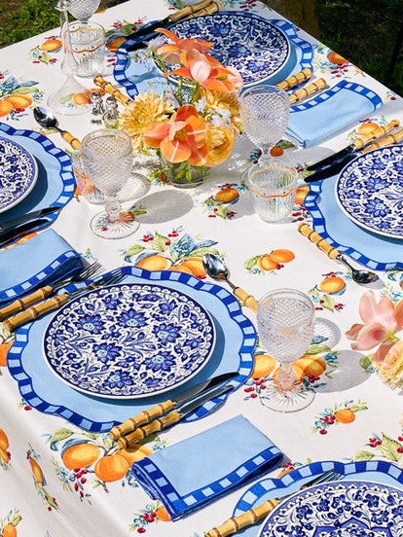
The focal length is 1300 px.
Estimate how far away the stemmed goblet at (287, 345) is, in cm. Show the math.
Edge pixels: (286, 289), (286, 413)
True size ≈ 28.0 cm
Apparent size = 413 − 289 = 124 px
Depth = focal length × true size / apparent size = 1300 × 28.0 / 124 = 293.5 cm
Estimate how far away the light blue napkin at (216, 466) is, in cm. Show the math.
Edge pixels: (149, 494), (265, 435)
True size ≈ 27.9 cm
Apparent size = √((265 − 149)² + (494 − 435)²) = 130 px
Depth = focal length × true size / apparent size = 1300 × 27.9 / 130 = 279.0 cm
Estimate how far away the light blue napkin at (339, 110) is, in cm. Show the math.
Edge pixels: (289, 135), (374, 91)
True size ≈ 27.3 cm
Apparent size = √((374 − 289)² + (135 − 91)²) = 96 px
Depth = focal length × true size / apparent size = 1300 × 27.3 / 96 = 369.7 cm
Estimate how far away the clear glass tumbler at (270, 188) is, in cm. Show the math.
Edge pixels: (271, 161), (271, 223)
True size ≈ 16.1 cm
Apparent size = 223 − 161 = 62 px
Depth = focal length × true size / apparent size = 1300 × 16.1 / 62 = 337.6 cm
